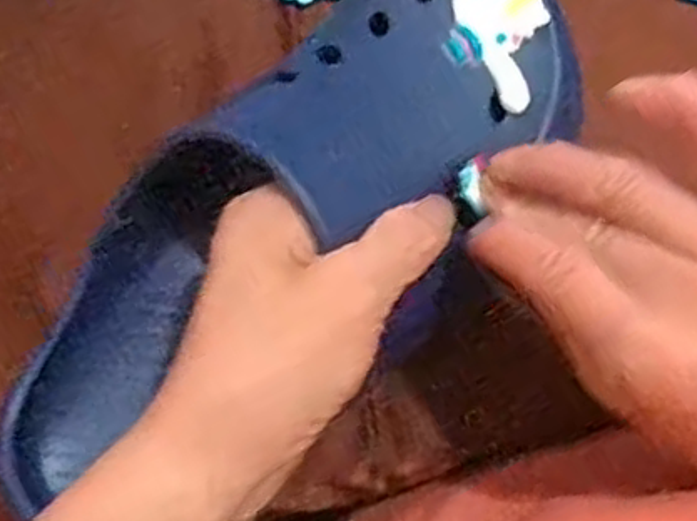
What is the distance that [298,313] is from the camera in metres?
0.281

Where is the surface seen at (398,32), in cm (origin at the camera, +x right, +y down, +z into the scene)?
(1.7, -7.8, 35.2)

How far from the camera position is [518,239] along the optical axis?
11.89 inches

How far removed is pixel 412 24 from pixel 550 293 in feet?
0.386

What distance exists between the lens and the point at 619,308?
278 millimetres

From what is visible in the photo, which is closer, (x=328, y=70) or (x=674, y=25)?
(x=328, y=70)

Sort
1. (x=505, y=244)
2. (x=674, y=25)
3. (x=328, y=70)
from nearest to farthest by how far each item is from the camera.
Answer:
1. (x=505, y=244)
2. (x=328, y=70)
3. (x=674, y=25)

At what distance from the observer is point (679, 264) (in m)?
0.279

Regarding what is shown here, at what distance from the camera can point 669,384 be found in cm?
27.2

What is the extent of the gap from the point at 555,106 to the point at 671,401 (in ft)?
0.418

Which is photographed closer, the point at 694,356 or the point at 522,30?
the point at 694,356

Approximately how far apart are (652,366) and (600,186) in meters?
0.058

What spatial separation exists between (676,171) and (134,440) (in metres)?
0.170

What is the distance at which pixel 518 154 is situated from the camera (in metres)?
0.319

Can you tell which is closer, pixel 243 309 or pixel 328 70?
pixel 243 309

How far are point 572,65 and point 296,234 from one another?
0.137m

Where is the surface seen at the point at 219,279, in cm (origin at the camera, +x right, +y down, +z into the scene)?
(-3.7, 0.6, 28.9)

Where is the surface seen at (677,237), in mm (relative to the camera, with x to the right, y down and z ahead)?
(91, -6, 285)

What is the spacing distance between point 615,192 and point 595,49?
0.484ft

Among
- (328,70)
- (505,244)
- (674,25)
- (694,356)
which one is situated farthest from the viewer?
(674,25)

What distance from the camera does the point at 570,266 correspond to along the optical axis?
28.5 cm

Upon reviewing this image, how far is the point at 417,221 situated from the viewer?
0.308 m

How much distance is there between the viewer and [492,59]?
35.1 centimetres
